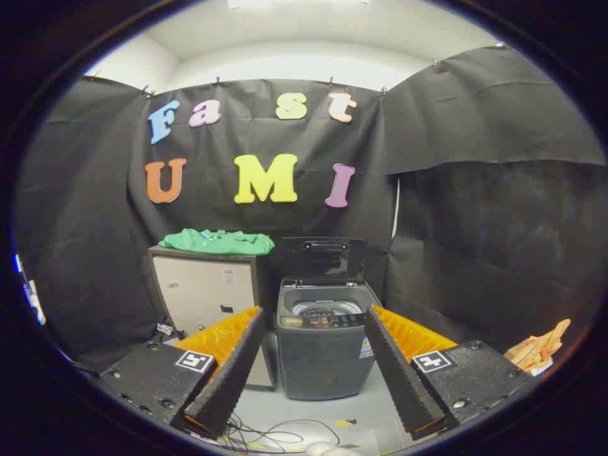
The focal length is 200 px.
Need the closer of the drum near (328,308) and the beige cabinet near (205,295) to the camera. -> The beige cabinet sits closer.
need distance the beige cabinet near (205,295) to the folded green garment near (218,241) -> ~20.7 cm
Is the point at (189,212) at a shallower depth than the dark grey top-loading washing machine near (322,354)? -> No
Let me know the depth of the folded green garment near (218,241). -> 60.8 cm from the camera.
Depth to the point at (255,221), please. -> 115.7 cm.
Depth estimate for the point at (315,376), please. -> The depth is 63.9 cm.
